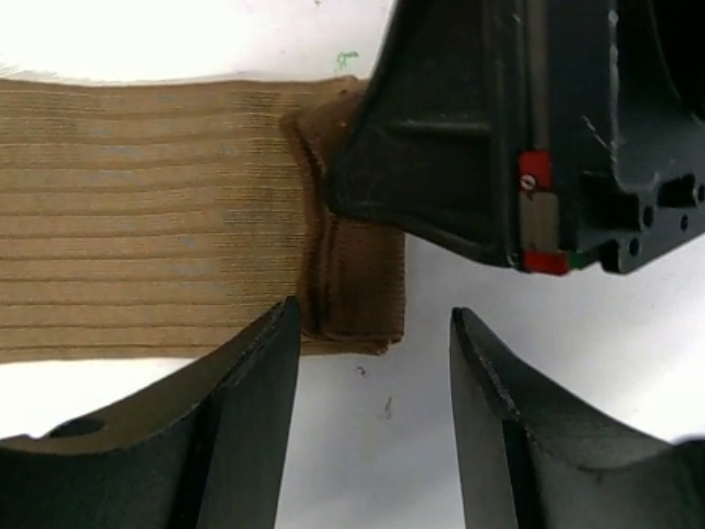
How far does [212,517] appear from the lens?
0.277 ft

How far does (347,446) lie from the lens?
0.624 feet

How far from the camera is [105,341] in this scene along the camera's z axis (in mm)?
177

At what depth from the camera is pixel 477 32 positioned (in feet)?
0.38

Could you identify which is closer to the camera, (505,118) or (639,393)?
(505,118)

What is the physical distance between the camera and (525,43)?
8.9 cm

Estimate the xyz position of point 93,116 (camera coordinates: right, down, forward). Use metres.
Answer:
(-0.071, -0.041, 0.173)

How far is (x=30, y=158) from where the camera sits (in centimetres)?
17.1

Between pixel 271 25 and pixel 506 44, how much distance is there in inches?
4.23

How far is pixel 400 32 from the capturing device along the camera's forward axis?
13.0cm

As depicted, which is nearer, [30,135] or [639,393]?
[30,135]

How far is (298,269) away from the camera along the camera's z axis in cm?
18.0

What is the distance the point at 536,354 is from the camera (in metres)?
0.20

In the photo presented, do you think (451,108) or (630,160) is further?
(451,108)

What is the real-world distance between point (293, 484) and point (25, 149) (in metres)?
0.12

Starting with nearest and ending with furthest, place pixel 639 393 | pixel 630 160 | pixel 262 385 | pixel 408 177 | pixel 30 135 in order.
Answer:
pixel 630 160 → pixel 262 385 → pixel 408 177 → pixel 30 135 → pixel 639 393

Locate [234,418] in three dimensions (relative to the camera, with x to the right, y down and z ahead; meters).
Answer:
(-0.018, 0.023, 0.094)

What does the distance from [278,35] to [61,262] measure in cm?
8.8

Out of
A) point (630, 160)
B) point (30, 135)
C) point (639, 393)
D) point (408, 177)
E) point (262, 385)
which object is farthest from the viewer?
point (639, 393)

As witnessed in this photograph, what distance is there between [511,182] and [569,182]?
12 mm

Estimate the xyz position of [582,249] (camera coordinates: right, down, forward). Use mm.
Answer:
(33, -2, 87)

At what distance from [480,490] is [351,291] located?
9.4 centimetres

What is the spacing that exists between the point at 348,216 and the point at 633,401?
121 millimetres
